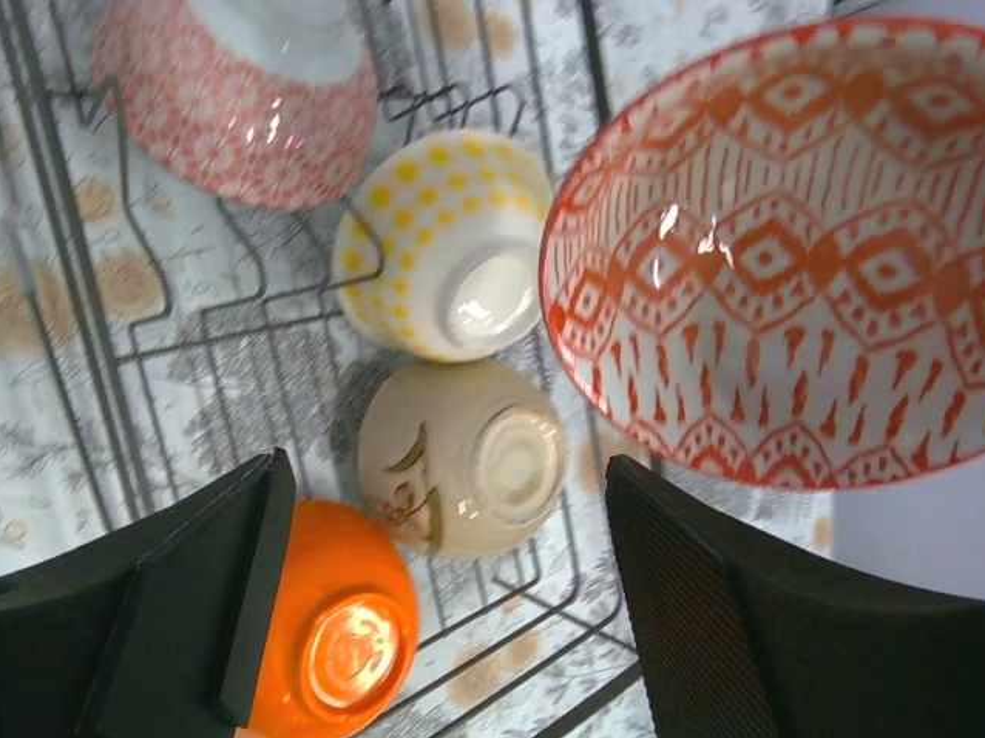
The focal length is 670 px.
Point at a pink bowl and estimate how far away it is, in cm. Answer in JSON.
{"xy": [240, 73], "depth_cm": 23.0}
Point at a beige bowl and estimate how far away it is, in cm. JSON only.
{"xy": [462, 433], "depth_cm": 31.5}
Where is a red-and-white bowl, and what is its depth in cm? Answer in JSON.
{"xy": [808, 209], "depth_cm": 17.5}
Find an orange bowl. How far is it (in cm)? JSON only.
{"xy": [343, 626], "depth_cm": 27.8}
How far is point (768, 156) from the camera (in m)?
0.17
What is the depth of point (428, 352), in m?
0.32
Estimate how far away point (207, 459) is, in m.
0.32
